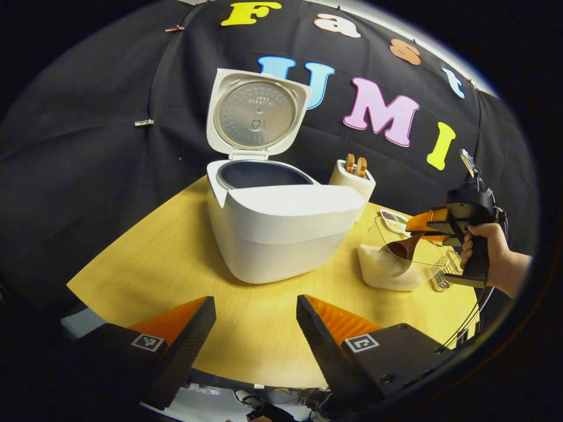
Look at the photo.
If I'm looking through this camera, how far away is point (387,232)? That's 58.7 centimeters.
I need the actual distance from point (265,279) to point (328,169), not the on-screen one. Somewhere around 64.6 centimeters.
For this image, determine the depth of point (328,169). The depth is 79.1 centimeters.
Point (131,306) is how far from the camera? Looks like 19.0 centimeters.
